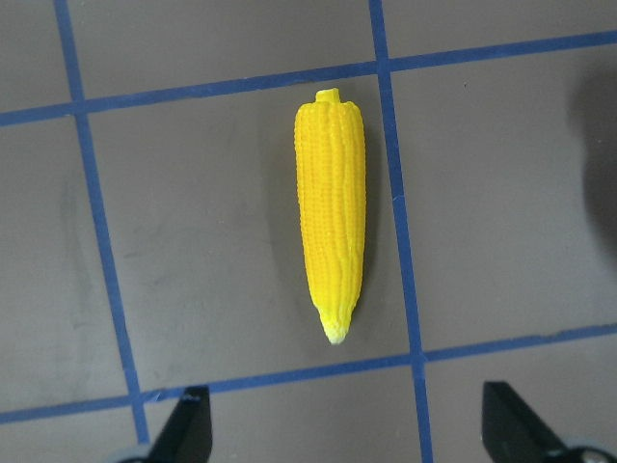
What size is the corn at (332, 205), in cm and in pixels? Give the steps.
Physical size ≈ 18.7 cm
Edges: (326, 90), (340, 342)
Apparent size = √((340 − 326)² + (342 − 90)²) = 252 px
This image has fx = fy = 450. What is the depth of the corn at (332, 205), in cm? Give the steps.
Depth = focal length × physical size ÷ apparent size = 450 × 18.7 ÷ 252 = 33.4 cm
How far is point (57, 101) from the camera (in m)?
0.340
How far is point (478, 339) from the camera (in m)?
0.375
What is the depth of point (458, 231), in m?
0.363
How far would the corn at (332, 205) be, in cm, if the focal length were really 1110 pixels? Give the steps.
Depth = focal length × physical size ÷ apparent size = 1110 × 18.7 ÷ 252 = 82.4 cm
